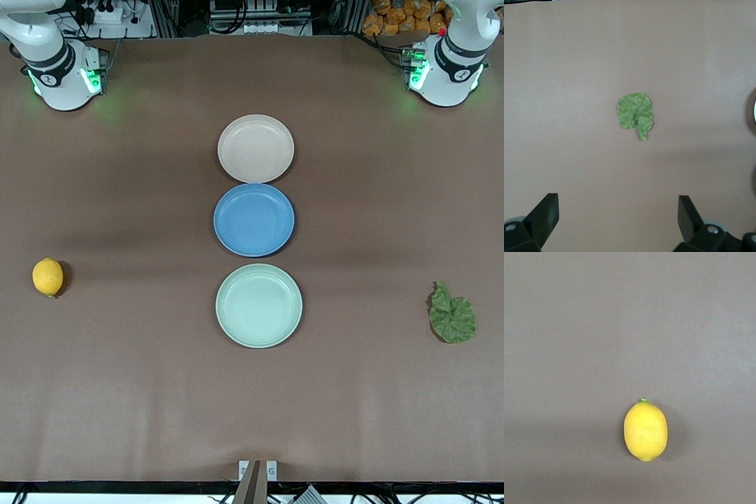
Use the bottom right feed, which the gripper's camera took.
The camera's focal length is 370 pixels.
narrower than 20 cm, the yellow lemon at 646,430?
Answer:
Yes
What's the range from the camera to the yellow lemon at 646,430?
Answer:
51.8 cm
